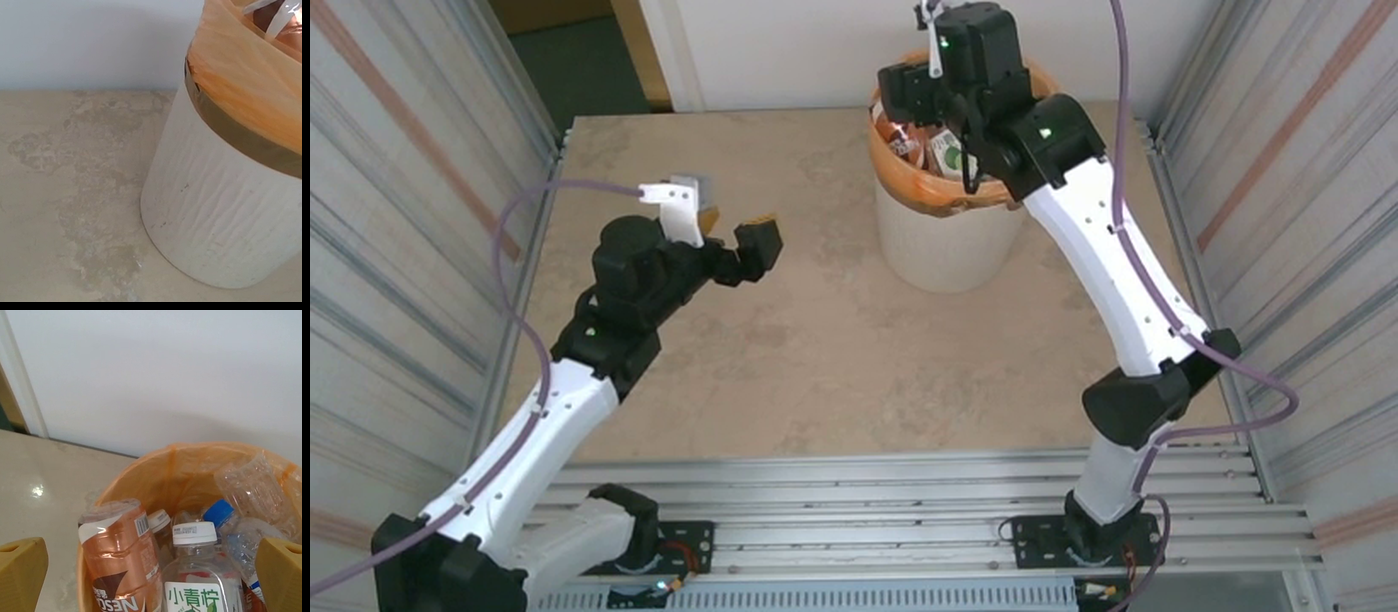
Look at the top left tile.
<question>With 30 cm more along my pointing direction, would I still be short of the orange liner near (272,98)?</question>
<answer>No</answer>
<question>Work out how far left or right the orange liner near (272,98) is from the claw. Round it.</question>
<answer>Right 9 cm</answer>
